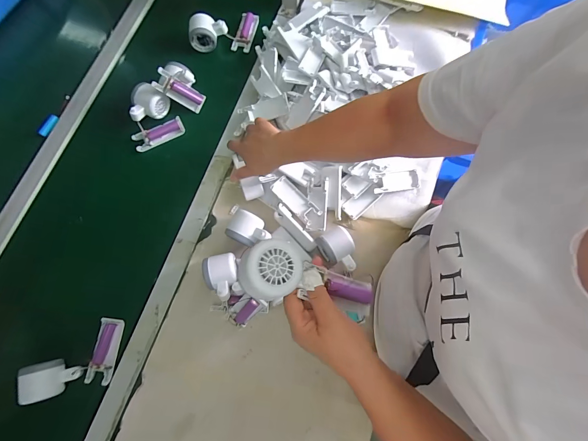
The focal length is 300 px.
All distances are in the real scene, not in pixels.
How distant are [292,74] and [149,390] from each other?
2.104 ft

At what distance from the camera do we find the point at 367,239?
580 millimetres

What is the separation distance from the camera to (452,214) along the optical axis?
257 mm

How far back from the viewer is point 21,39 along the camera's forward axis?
0.76 meters

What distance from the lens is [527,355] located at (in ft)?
0.56

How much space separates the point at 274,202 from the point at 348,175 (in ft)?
0.50

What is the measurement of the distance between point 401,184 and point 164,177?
0.48m

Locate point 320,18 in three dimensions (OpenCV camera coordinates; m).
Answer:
(0.059, -0.449, 0.666)

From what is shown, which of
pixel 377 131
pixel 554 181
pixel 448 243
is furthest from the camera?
pixel 377 131

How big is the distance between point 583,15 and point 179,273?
587mm

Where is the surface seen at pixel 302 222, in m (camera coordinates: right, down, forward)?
(0.015, 0.004, 0.555)

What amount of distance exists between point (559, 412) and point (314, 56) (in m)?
0.65

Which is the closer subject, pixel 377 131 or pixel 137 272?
pixel 377 131

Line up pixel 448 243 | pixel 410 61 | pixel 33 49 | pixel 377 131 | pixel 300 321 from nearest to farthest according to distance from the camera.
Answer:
1. pixel 448 243
2. pixel 300 321
3. pixel 377 131
4. pixel 410 61
5. pixel 33 49

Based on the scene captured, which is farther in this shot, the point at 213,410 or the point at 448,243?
the point at 213,410

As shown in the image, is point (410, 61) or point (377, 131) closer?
point (377, 131)

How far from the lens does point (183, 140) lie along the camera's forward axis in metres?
0.63

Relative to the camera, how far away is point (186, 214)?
589 mm

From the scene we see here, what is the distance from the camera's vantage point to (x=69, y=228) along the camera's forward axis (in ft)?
1.64

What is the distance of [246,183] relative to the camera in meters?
0.57

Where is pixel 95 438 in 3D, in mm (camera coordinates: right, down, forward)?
(-319, 350, 479)

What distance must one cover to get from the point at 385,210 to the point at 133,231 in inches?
18.89

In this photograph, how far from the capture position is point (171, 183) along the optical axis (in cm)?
60.5
